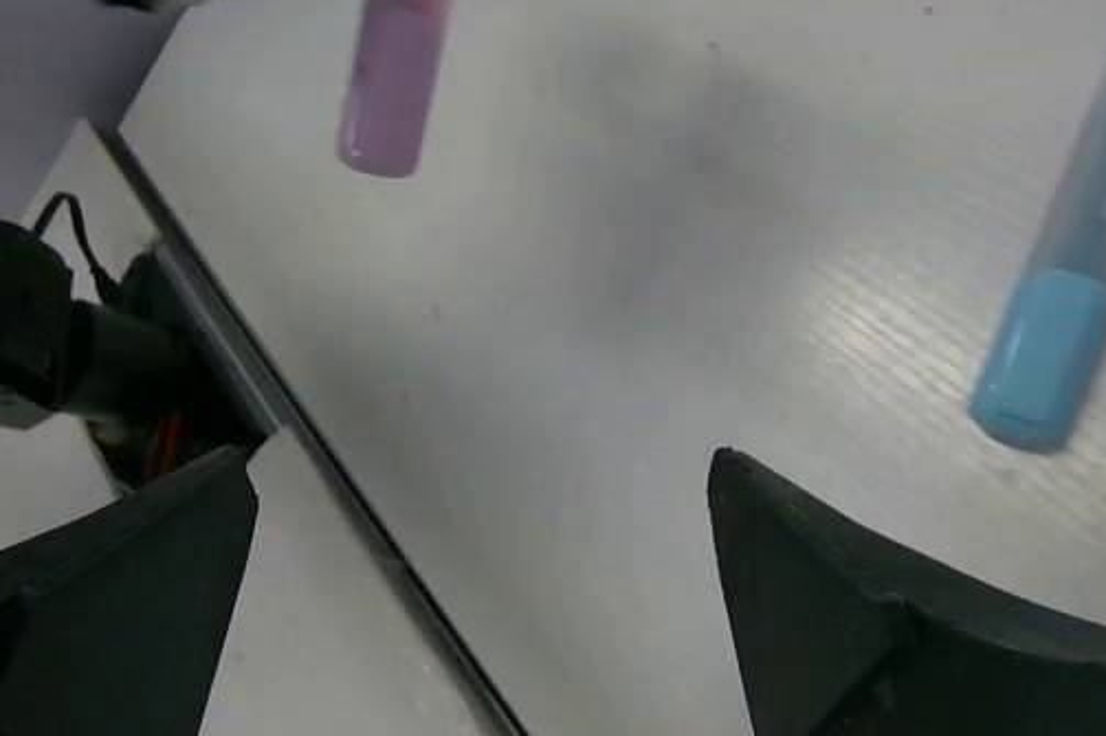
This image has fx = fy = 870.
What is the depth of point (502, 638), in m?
0.324
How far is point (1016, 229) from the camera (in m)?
0.250
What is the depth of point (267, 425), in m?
0.435
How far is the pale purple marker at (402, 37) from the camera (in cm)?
23.8
